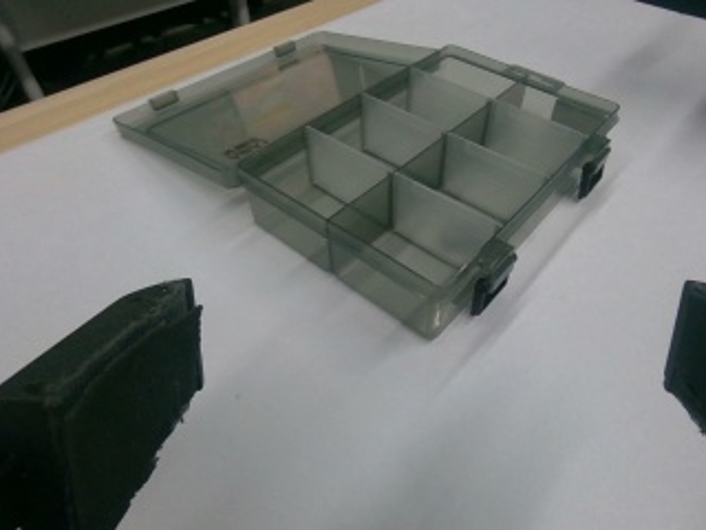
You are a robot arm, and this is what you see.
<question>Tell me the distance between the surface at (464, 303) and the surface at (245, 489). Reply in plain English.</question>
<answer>It's about 12.0 cm.</answer>
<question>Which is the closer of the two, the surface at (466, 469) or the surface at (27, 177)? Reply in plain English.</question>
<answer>The nearer one is the surface at (466, 469).</answer>
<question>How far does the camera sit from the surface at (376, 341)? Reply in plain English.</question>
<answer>About 22.7 cm.</answer>
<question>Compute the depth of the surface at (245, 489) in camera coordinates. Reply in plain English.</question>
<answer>Around 18.6 cm.</answer>
